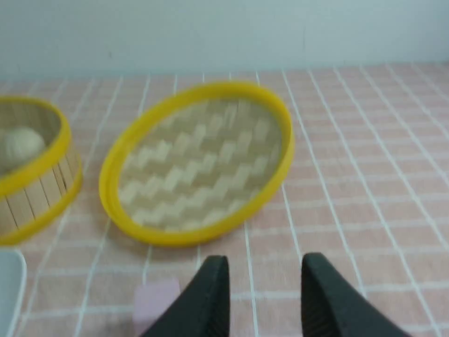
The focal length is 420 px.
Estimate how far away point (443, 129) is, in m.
0.597
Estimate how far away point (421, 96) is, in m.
0.684
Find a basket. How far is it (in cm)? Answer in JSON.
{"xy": [9, 205], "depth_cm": 41.5}
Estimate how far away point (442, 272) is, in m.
0.391
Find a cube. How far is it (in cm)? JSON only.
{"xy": [154, 300], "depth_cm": 32.8}
